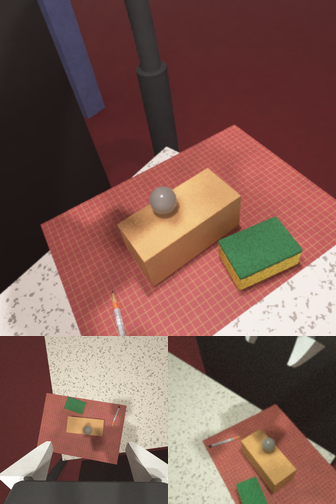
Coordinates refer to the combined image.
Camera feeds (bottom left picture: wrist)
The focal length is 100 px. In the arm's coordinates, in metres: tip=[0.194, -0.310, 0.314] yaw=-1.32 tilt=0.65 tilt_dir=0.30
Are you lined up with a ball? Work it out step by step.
Ball: pixel (87, 430)
Where the gripper would land if lowered straight down: (89, 429)
Gap right in the picture ≈ -0.007 m
Gap up in the picture ≈ -0.004 m
Picture right, in the arm's axes = (cos(yaw), sin(yaw)) = (cos(-1.32), sin(-1.32)) = (0.248, -0.969)
Picture up, in the arm's axes = (-sin(yaw), cos(yaw)) = (0.969, 0.248)
Move = gap right × picture right + gap up × picture up = -0.007 × (0.248, -0.969) + (-0.004) × (0.969, 0.248) = (-0.006, 0.006) m
New position = tip + move = (0.194, -0.310) + (-0.006, 0.006) = (0.188, -0.304) m
Length of the move = √((-0.006)² + 0.006²) = 0.008 m
Lined up (within 0.02 m)? 0.008 < 0.02, so yes
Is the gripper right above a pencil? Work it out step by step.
Pencil: pixel (115, 415)
Where the gripper would land if lowered straight down: (89, 429)
Gap right in the picture ≈ 0.141 m
Gap up in the picture ≈ 0.065 m
Picture right, in the arm's axes = (cos(yaw), sin(yaw)) = (cos(-1.32), sin(-1.32)) = (0.248, -0.969)
Picture up, in the arm's axes = (-sin(yaw), cos(yaw)) = (0.969, 0.248)
Move = gap right × picture right + gap up × picture up = 0.141 × (0.248, -0.969) + 0.065 × (0.969, 0.248) = (0.098, -0.121) m
New position = tip + move = (0.194, -0.310) + (0.098, -0.121) = (0.292, -0.431) m
Length of the move = √(0.098² + (-0.121)²) = 0.156 m
Lined up (within 0.02 m)? 0.156 ≥ 0.02, so no
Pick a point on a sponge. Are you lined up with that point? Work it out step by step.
Sponge: pixel (75, 405)
Where the gripper would land if lowered straight down: (89, 429)
Gap right in the picture ≈ -0.073 m
Gap up in the picture ≈ 0.118 m
Picture right, in the arm's axes = (cos(yaw), sin(yaw)) = (cos(-1.32), sin(-1.32)) = (0.248, -0.969)
Picture up, in the arm's axes = (-sin(yaw), cos(yaw)) = (0.969, 0.248)
Move = gap right × picture right + gap up × picture up = -0.073 × (0.248, -0.969) + 0.118 × (0.969, 0.248) = (0.096, 0.100) m
New position = tip + move = (0.194, -0.310) + (0.096, 0.100) = (0.290, -0.210) m
Length of the move = √(0.096² + 0.100²) = 0.139 m
Lined up (within 0.02 m)? 0.139 ≥ 0.02, so no
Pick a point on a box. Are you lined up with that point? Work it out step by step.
Box: pixel (81, 422)
Where the gripper would land if lowered straight down: (89, 429)
Gap right in the picture ≈ -0.036 m
Gap up in the picture ≈ 0.028 m
Picture right, in the arm's axes = (cos(yaw), sin(yaw)) = (cos(-1.32), sin(-1.32)) = (0.248, -0.969)
Picture up, in the arm's axes = (-sin(yaw), cos(yaw)) = (0.969, 0.248)
Move = gap right × picture right + gap up × picture up = -0.036 × (0.248, -0.969) + 0.028 × (0.969, 0.248) = (0.018, 0.042) m
New position = tip + move = (0.194, -0.310) + (0.018, 0.042) = (0.212, -0.268) m
Length of the move = √(0.018² + 0.042²) = 0.046 m
Lined up (within 0.02 m)? 0.046 ≥ 0.02, so no
